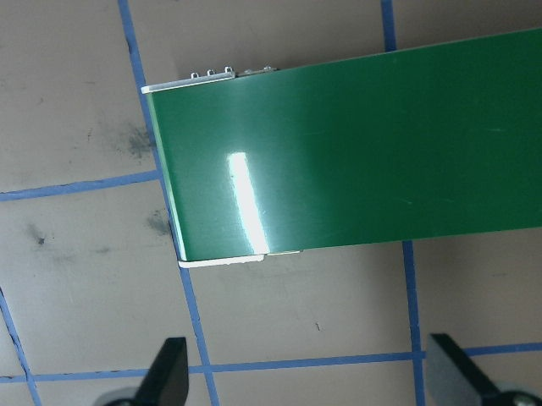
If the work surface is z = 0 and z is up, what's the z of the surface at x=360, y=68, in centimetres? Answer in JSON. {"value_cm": 6.6}
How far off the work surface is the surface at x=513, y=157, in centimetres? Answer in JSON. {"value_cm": 6.6}
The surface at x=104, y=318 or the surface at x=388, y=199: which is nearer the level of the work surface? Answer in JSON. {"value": "surface at x=104, y=318"}
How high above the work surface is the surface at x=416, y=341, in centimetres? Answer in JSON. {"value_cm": 0.0}
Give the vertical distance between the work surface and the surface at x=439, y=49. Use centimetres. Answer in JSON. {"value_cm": 6.6}
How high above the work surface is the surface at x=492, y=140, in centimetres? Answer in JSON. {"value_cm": 6.6}
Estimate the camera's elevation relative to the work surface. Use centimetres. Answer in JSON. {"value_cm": 38.7}
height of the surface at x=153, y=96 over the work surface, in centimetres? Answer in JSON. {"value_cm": 7.0}
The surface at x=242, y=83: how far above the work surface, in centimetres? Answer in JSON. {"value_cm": 6.8}
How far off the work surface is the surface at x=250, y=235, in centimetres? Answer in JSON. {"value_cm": 6.9}
